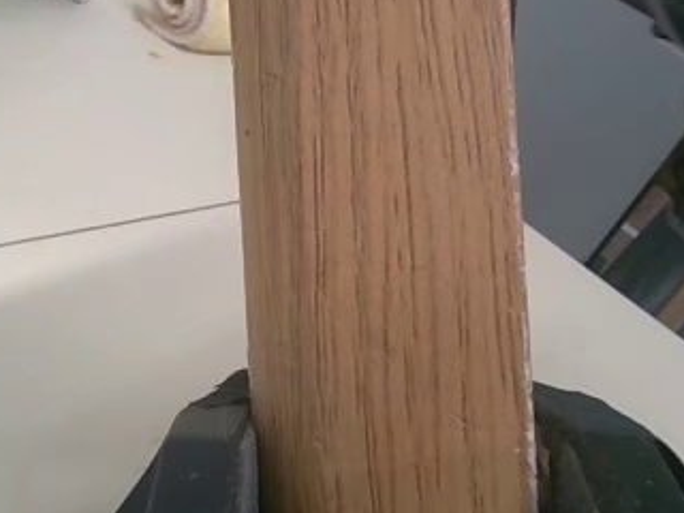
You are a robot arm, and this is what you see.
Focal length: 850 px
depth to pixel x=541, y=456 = 9 cm
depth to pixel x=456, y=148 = 9 cm
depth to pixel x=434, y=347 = 8 cm
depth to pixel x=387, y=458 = 8 cm
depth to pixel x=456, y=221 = 8 cm
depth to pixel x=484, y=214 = 9 cm
